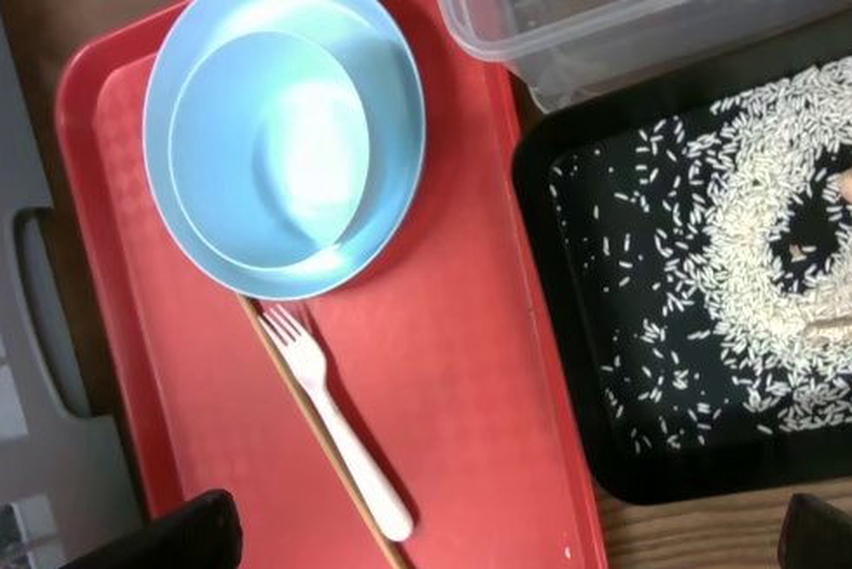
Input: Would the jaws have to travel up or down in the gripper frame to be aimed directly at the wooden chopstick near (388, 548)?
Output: In the tool frame, the vertical direction toward the wooden chopstick near (388, 548) is down.
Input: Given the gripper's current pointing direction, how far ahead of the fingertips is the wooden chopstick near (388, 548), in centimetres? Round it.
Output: Along the gripper's pointing direction, the wooden chopstick near (388, 548) lies ahead of the fingertips by 18 centimetres.
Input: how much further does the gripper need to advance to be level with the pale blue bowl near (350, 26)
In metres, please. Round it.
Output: The pale blue bowl near (350, 26) lies ahead of the gripper tips, along the gripper axis, by 0.27 metres.
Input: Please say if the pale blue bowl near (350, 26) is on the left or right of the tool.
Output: Aligning the TCP with the pale blue bowl near (350, 26) requires a shift to the left.
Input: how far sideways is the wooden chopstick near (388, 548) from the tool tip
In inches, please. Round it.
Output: The left/right displacement of the wooden chopstick near (388, 548) relative to the tool tip is 3 inches to the left.
